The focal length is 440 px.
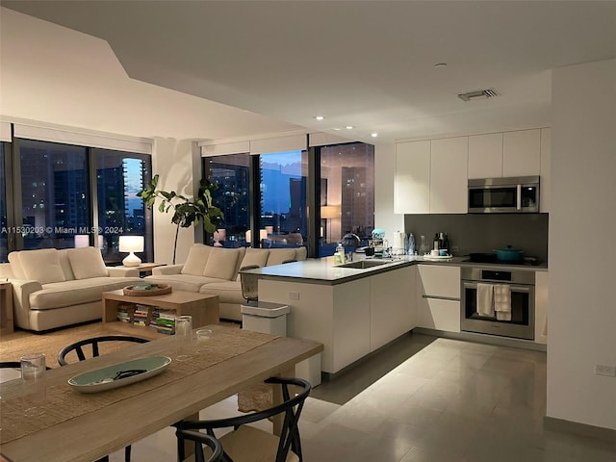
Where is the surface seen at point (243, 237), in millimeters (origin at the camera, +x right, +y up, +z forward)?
(-1145, -112, 7922)

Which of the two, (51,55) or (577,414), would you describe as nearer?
(577,414)

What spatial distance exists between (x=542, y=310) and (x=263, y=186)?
15.5ft

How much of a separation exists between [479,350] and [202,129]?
4964mm

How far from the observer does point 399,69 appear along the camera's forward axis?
2.97 meters

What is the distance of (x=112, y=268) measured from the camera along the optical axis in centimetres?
698

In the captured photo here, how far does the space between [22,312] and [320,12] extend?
17.3 feet

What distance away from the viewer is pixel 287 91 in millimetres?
3455

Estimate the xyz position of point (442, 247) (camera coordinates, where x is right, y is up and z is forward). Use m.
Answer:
(1.71, -0.21, 5.65)

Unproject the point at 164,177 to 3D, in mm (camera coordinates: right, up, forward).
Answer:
(-2622, 973, 8070)

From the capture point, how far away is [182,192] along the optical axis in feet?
26.1

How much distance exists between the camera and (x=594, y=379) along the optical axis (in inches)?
114

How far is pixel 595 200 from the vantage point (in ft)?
9.29

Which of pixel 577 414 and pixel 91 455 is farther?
pixel 577 414

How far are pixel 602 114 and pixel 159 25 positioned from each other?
8.84 ft

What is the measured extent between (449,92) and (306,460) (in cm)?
285

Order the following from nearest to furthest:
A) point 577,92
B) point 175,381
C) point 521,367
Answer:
point 175,381 → point 577,92 → point 521,367

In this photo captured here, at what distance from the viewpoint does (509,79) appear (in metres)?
3.16

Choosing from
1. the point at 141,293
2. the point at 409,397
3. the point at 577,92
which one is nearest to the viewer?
the point at 577,92

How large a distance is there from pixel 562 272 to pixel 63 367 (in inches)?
117

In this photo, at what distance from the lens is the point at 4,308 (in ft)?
18.4

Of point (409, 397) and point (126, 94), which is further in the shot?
point (126, 94)

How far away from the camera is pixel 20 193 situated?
6.47m
